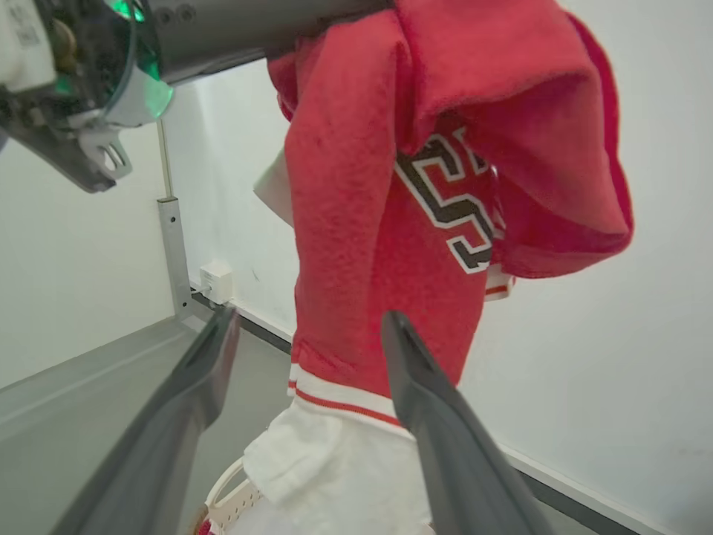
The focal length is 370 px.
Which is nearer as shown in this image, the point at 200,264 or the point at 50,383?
the point at 50,383

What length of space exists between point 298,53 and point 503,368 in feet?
1.947

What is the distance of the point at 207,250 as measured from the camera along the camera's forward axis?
3.252 ft

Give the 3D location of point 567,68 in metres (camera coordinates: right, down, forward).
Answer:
(0.055, -0.052, 0.104)

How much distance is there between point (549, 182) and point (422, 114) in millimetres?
53

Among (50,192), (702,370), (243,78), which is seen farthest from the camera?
(243,78)

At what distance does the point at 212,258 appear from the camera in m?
0.989

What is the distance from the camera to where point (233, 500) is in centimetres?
42.0

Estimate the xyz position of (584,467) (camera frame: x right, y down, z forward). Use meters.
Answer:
(0.360, 0.316, 0.577)

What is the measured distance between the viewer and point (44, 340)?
0.633 meters

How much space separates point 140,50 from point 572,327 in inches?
22.90

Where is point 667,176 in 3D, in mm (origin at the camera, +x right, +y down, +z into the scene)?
(339, -99, 431)

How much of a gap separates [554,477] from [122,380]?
88.8cm

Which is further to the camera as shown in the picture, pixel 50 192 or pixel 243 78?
pixel 243 78

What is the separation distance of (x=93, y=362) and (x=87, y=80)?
85.7 cm

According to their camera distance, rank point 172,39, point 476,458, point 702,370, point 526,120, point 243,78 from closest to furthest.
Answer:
point 476,458, point 172,39, point 526,120, point 702,370, point 243,78

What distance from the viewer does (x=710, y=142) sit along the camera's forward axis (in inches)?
15.90

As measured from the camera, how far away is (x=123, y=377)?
0.764 m

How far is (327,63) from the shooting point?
0.116 meters

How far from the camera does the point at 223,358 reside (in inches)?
3.45

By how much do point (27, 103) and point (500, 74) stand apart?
129mm

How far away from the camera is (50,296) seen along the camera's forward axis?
627 mm

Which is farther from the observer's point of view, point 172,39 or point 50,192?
point 50,192
